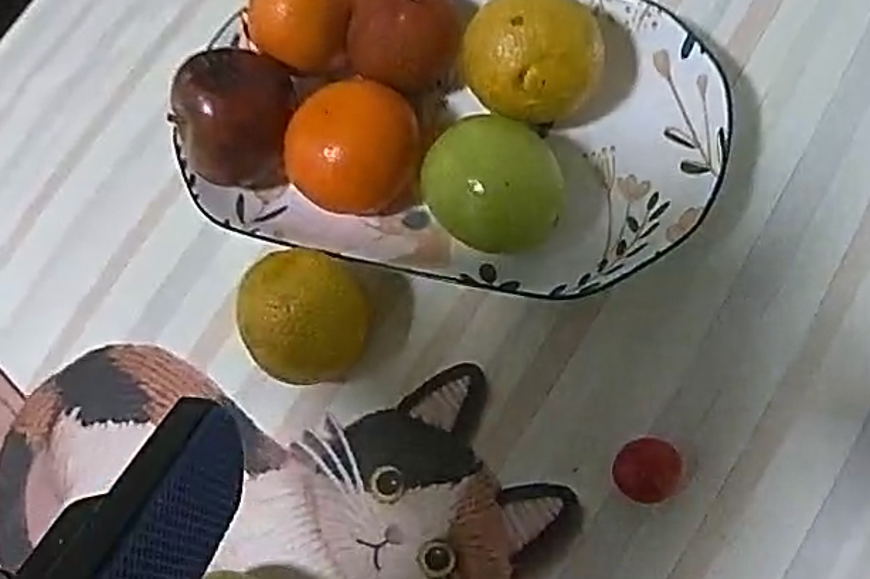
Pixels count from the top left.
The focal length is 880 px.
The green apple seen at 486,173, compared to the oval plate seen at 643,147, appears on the left side in the image.
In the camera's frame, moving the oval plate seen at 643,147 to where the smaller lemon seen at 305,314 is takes 141 millimetres left, 69 millimetres down and 59 millimetres back.
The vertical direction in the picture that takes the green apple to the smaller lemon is down.
